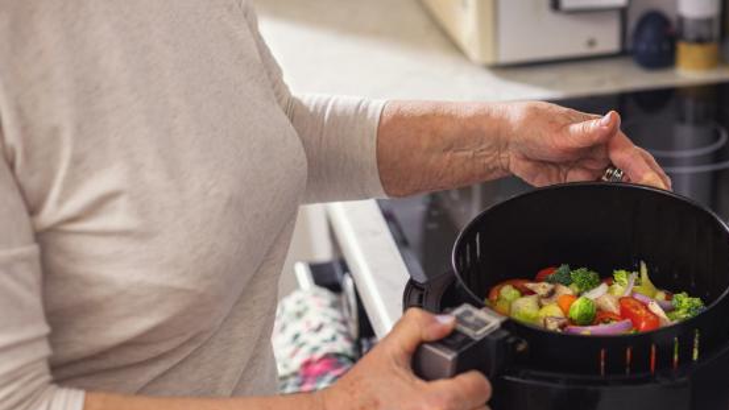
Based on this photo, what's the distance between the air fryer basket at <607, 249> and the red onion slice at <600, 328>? 0.4 feet
